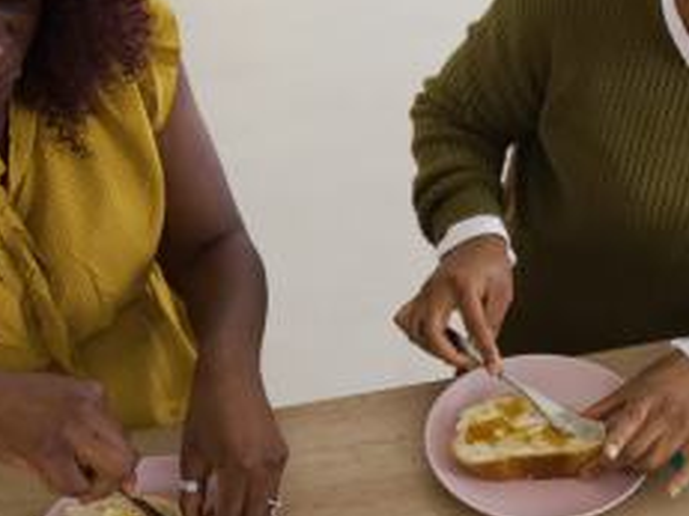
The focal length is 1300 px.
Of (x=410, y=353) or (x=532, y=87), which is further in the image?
(x=410, y=353)

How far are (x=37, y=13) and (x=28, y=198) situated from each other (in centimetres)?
23

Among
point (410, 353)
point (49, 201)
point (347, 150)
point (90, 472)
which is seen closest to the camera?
point (90, 472)

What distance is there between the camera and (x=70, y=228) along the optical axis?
1.29 m

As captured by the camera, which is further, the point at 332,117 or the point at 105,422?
the point at 332,117

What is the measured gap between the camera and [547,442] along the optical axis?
46.2 inches

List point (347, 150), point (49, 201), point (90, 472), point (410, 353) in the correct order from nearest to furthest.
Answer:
1. point (90, 472)
2. point (49, 201)
3. point (410, 353)
4. point (347, 150)

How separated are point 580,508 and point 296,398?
1.37 metres

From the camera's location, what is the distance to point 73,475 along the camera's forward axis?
1063 mm

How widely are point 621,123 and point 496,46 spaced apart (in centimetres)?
18

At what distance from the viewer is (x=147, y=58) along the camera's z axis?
4.12ft

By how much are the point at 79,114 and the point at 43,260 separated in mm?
163

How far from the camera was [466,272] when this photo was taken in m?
1.31

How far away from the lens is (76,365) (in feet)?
4.67

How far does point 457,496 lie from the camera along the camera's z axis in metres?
1.15

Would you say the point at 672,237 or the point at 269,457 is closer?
the point at 269,457

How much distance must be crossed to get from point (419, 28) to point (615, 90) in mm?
2146

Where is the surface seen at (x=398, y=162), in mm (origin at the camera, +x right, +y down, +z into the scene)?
(128, -221, 3010)

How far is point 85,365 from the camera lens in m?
1.43

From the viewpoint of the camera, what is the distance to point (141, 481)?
3.96 ft

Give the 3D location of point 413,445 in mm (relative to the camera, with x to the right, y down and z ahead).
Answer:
(66, 177, 1223)

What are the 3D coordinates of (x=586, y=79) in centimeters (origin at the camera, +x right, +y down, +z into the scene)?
(26, -19, 138)

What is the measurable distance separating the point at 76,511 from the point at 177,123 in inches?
15.9
